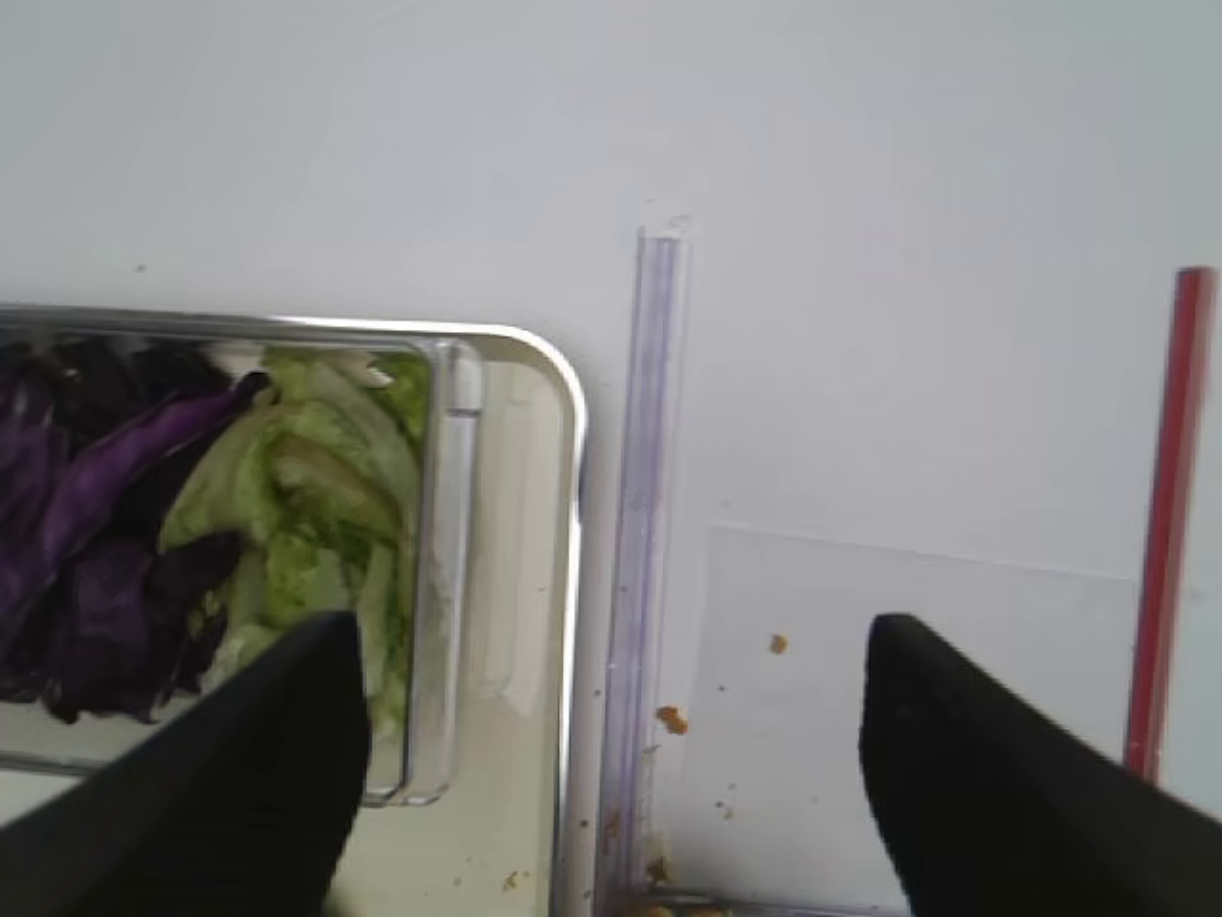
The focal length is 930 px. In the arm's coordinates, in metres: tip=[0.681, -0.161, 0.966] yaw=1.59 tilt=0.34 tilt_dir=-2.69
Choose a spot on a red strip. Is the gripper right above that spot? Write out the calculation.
Red strip: at (1165, 558)
Spot straight below the gripper: (695, 489)
Error right in the picture ≈ 0.149 m
Error up in the picture ≈ -0.020 m
Picture right, in the arm's axes = (cos(yaw), sin(yaw)) = (cos(1.59), sin(1.59)) = (-0.019, 1.000)
Picture up, in the arm's axes = (-sin(yaw), cos(yaw)) = (-1.000, -0.019)
Move = error right × picture right + error up × picture up = 0.149 × (-0.019, 1.000) + (-0.020) × (-1.000, -0.019) = (0.017, 0.149) m
Target = tip + move = (0.681, -0.161) + (0.017, 0.149) = (0.698, -0.012) m
Length of the move = √(0.017² + 0.149²) = 0.150 m
Lined up (within 0.02 m)? 0.150 ≥ 0.02, so no
